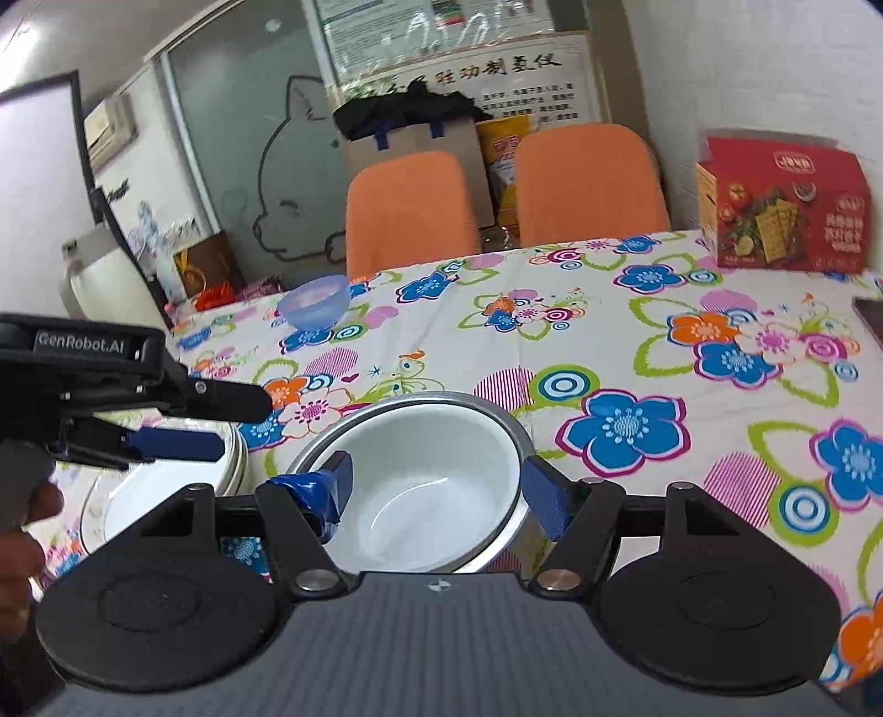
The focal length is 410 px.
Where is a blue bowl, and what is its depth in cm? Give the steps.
Pixel: (317, 304)
Edges: (286, 320), (349, 290)
Size in pixels = √((349 - 286)² + (320 - 290)²) = 70 px
Actual size ≈ 8.9 cm
Distance = focal length × actual size / size in pixels = 410 × 8.9 / 70 = 52.1 cm
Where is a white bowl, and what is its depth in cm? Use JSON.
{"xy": [436, 469], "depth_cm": 26.3}
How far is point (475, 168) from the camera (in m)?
1.197
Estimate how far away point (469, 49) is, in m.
1.128
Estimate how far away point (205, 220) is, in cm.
171.0
